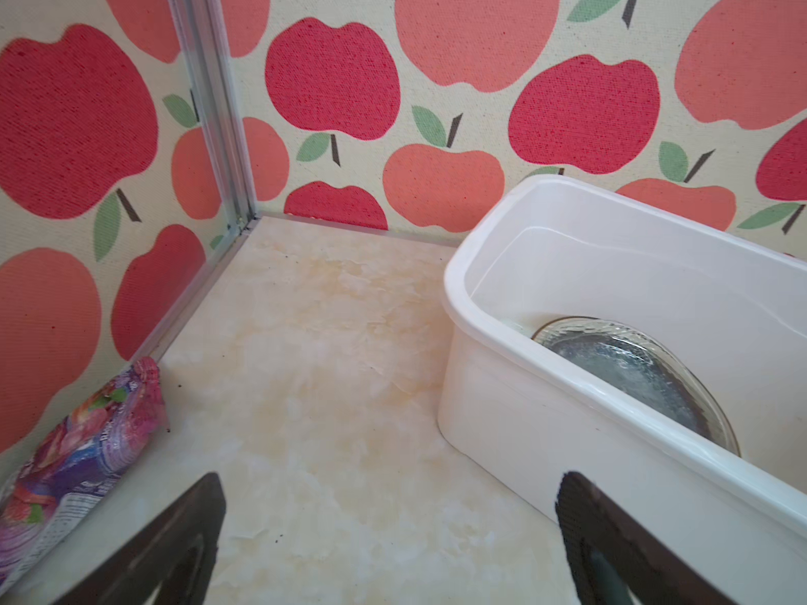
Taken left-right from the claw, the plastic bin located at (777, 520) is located 0.164 m to the right.
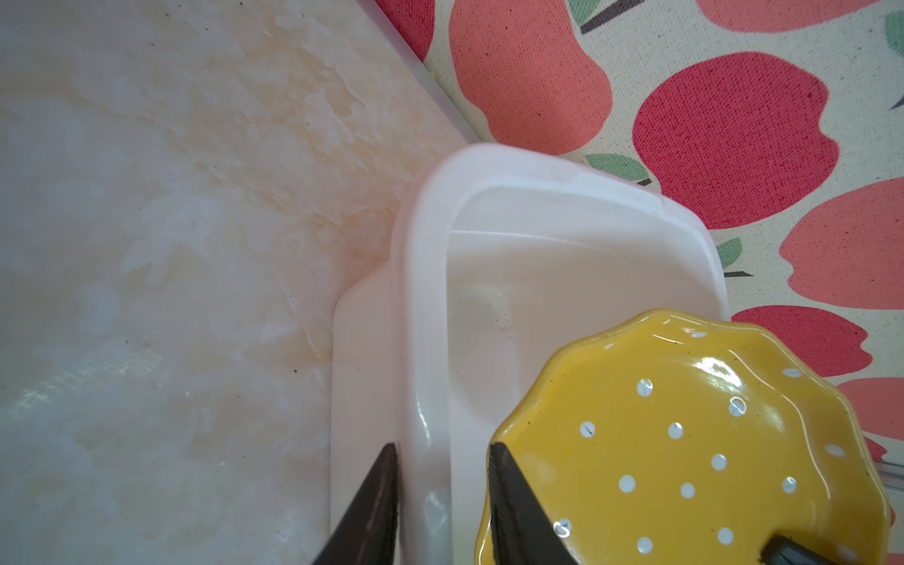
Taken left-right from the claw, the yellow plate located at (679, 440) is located 0.110 m to the right.
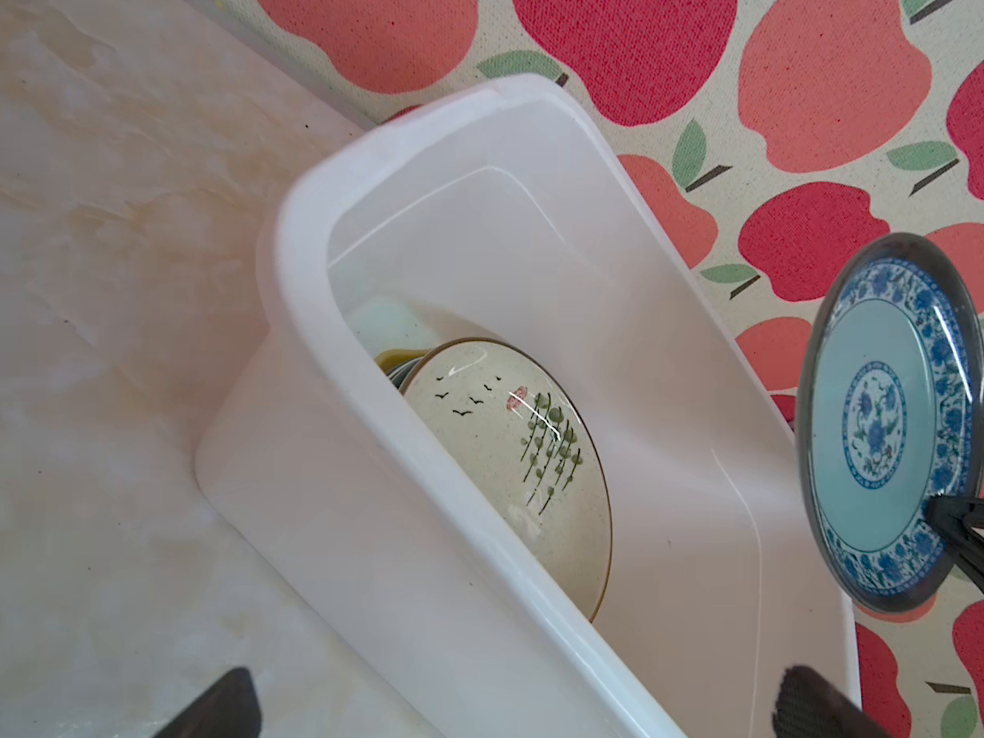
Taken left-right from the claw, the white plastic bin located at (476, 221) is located 0.027 m to the left.
